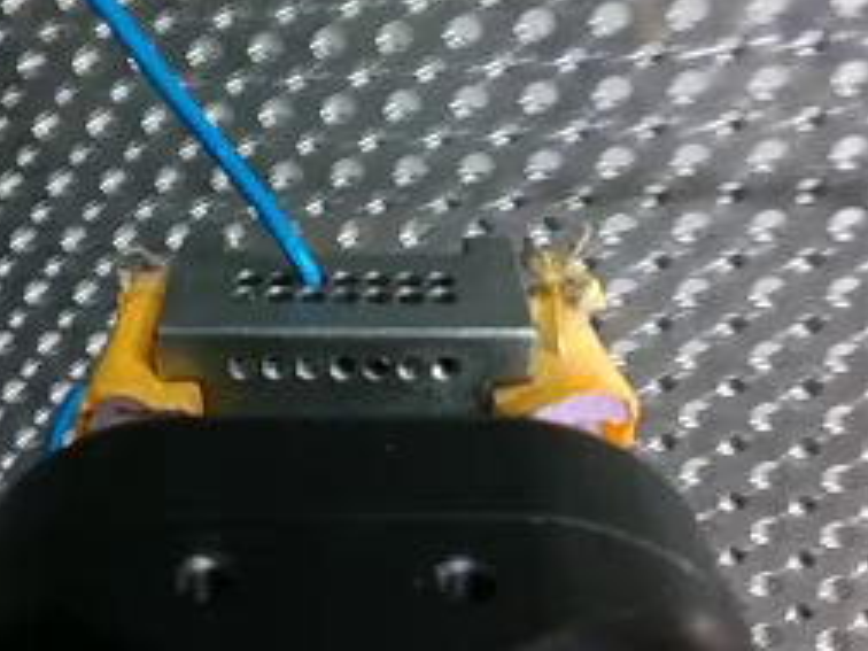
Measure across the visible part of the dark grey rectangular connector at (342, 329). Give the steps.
Actual size ≈ 4.3 cm
Opposite edges: (159, 334), (531, 325)
Apparent size = √((531 - 159)² + (334 - 325)²) = 372 px
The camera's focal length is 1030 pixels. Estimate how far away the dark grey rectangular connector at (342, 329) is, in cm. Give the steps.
Depth = focal length · actual size / apparent size = 1030 · 4.3 / 372 = 11.9 cm
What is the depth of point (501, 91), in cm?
29.6
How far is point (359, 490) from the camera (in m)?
0.080
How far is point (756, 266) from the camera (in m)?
0.294
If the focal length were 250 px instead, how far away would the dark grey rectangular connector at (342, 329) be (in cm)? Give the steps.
Depth = focal length · actual size / apparent size = 250 · 4.3 / 372 = 2.9 cm
